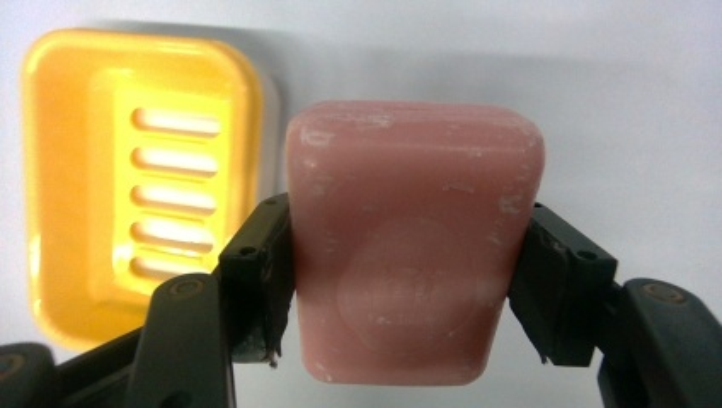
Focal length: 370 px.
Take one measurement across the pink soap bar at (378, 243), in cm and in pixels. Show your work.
Actual size: about 4.7 cm
Endpoints: (293, 243), (520, 243)
Apparent size = 520 - 293 = 227 px
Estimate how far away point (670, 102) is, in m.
0.14
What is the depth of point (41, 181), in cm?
14.7
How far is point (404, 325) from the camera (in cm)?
8.0
